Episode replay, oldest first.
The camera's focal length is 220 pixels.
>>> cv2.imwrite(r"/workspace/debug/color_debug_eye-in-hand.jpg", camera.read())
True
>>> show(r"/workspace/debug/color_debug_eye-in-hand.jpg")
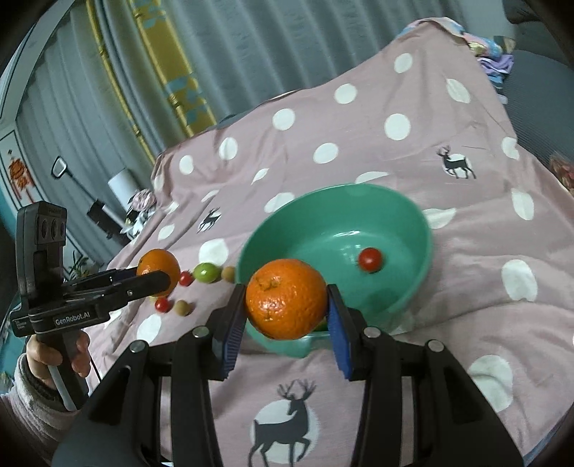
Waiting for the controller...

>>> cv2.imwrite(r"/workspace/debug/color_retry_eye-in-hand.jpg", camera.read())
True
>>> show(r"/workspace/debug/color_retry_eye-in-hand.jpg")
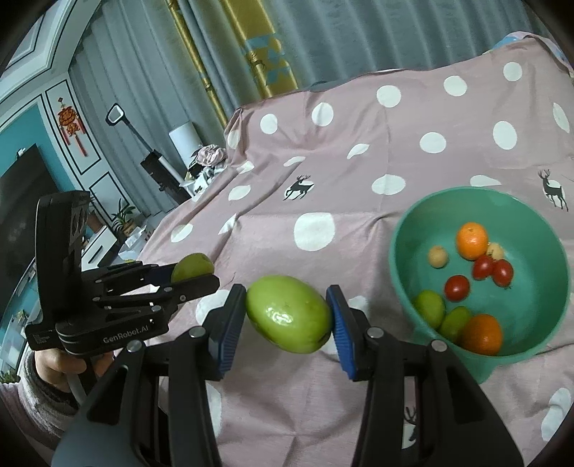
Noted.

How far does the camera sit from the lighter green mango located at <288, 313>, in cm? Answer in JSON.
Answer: {"estimate_cm": 9.3}
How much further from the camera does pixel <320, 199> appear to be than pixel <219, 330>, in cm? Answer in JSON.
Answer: {"estimate_cm": 34.5}
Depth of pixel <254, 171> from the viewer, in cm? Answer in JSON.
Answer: {"estimate_cm": 63.7}
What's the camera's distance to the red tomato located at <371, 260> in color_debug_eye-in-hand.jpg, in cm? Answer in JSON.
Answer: {"estimate_cm": 24.4}
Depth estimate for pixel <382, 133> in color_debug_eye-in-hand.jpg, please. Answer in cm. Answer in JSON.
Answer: {"estimate_cm": 46.8}
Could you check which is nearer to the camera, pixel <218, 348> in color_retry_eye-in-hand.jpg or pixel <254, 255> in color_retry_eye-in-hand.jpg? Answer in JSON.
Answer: {"estimate": "pixel <218, 348> in color_retry_eye-in-hand.jpg"}
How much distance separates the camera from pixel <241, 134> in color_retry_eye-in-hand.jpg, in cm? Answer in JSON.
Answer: {"estimate_cm": 69.9}
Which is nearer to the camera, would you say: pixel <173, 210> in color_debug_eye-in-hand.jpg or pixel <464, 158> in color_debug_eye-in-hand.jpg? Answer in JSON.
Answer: {"estimate": "pixel <464, 158> in color_debug_eye-in-hand.jpg"}
